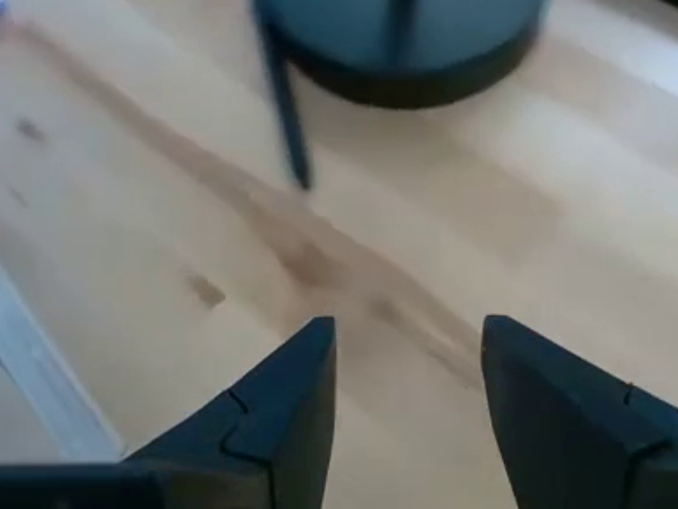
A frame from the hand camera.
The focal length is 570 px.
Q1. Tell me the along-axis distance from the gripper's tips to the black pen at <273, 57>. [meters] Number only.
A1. 0.236

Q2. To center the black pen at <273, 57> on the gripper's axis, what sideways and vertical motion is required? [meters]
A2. left: 0.064 / up: 0.046

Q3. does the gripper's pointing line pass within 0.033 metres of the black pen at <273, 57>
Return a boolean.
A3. false

